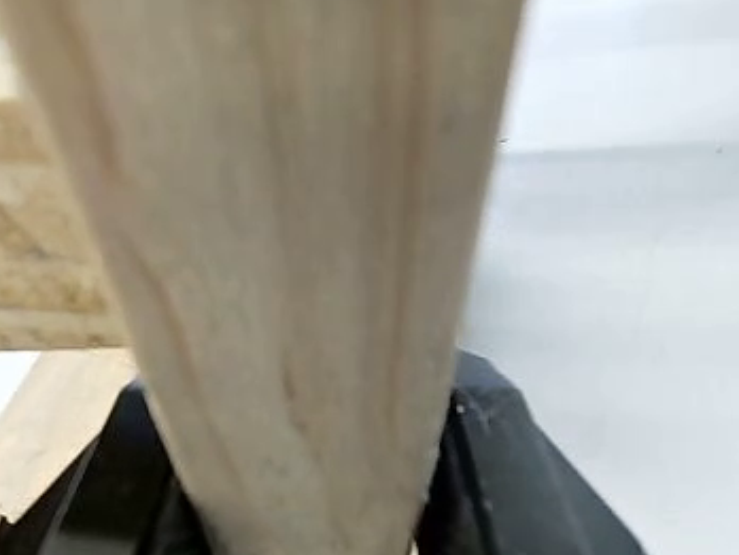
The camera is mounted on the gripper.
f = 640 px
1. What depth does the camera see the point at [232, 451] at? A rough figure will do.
~5 centimeters
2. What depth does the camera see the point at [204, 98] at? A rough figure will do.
~4 centimeters
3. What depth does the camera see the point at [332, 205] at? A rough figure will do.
~4 centimeters
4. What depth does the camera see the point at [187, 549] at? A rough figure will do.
~6 centimeters
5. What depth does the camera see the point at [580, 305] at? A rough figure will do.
~24 centimeters
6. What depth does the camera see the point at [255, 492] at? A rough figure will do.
~6 centimeters
